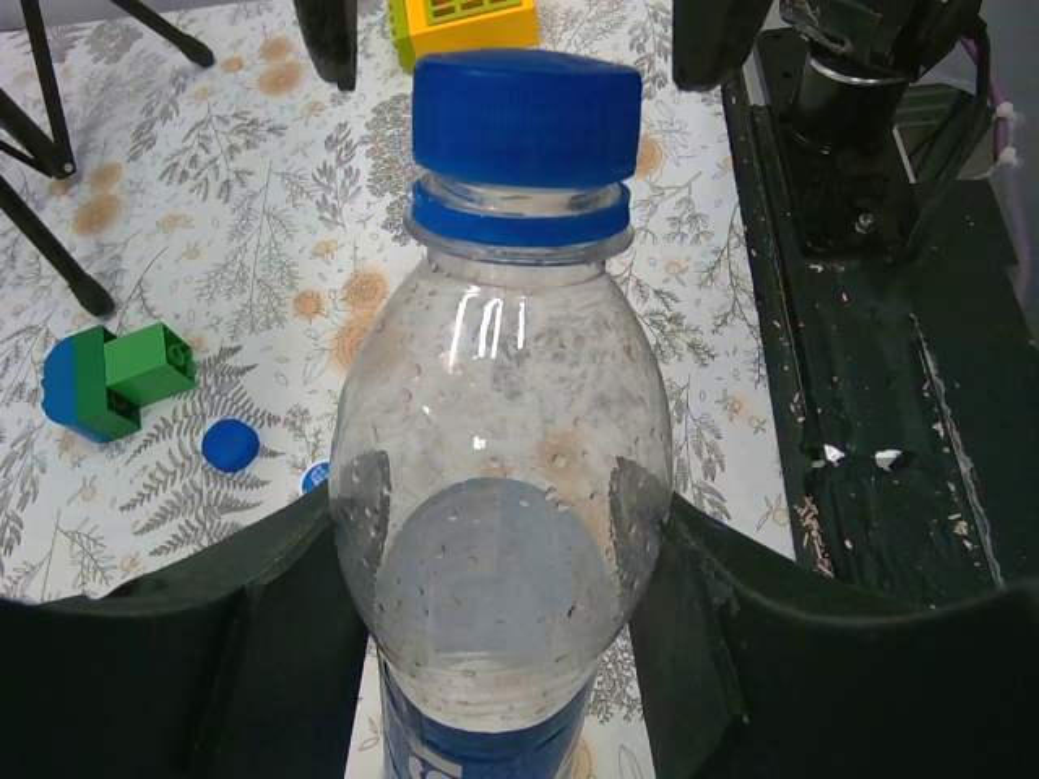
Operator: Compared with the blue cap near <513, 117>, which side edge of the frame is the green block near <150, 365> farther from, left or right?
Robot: right
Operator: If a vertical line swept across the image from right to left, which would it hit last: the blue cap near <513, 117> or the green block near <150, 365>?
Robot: the green block
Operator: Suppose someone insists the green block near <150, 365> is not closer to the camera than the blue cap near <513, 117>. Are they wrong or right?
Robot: right
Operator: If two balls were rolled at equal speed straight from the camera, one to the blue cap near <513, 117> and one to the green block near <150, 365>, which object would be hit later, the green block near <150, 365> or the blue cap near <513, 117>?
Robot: the green block
